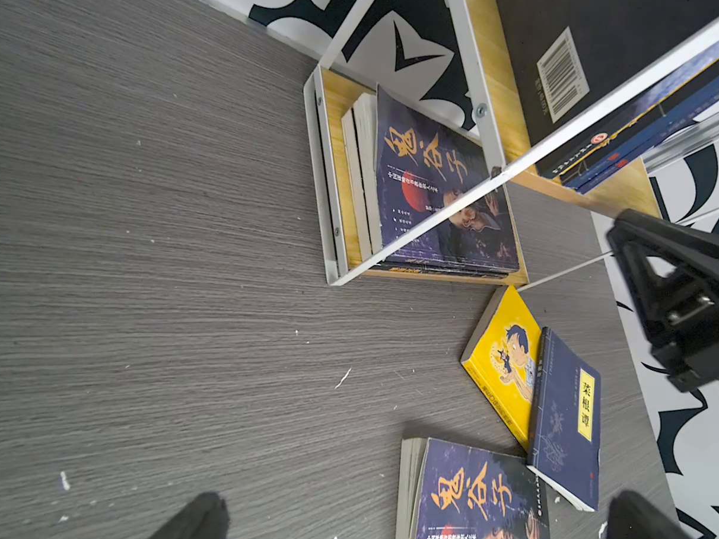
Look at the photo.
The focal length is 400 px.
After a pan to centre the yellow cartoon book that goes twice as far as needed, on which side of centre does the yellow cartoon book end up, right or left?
Left.

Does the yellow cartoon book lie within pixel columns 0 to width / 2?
No.

